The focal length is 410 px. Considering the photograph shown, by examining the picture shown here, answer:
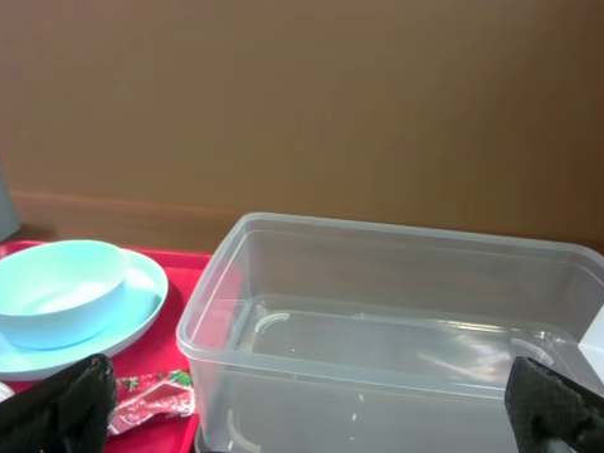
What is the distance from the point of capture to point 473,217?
0.611 metres

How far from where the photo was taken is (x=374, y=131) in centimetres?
56.9

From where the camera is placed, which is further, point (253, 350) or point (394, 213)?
point (394, 213)

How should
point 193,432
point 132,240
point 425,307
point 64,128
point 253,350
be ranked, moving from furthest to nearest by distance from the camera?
point 64,128, point 132,240, point 425,307, point 253,350, point 193,432

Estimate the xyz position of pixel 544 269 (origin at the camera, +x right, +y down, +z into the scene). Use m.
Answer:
(0.213, 0.038, 0.352)

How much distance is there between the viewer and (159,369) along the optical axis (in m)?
0.327

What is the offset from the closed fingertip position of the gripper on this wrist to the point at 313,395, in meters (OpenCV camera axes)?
(0.005, 0.058, 0.129)

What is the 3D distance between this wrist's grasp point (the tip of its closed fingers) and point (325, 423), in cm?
16.4

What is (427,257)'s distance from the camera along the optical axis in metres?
0.360

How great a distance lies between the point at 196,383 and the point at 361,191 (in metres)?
0.428

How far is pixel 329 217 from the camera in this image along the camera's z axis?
0.632 m

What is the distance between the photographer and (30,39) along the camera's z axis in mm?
553

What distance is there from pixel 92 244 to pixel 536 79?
1.860 feet

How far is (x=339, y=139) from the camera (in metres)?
0.577

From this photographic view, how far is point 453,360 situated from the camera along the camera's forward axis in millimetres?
352

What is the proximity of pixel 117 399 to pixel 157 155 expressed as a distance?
1.342 ft

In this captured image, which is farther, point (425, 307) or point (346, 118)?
point (346, 118)

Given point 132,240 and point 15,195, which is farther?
point 15,195

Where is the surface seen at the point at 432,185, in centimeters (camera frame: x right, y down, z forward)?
(19.2, -6.0, 59.6)

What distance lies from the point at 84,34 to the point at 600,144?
715 mm

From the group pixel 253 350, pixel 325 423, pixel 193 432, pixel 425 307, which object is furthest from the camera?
pixel 425 307

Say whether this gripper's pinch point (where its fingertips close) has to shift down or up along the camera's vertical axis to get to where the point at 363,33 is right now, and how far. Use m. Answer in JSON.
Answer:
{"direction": "up", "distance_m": 0.280}

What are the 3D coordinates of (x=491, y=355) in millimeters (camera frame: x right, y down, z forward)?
(169, 115, 359)

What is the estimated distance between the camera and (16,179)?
650 millimetres

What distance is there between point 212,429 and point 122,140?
1.570 ft

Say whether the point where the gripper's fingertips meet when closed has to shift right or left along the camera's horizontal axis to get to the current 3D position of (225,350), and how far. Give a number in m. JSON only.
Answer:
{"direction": "left", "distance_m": 0.043}

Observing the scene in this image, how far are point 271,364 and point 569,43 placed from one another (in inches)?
21.38
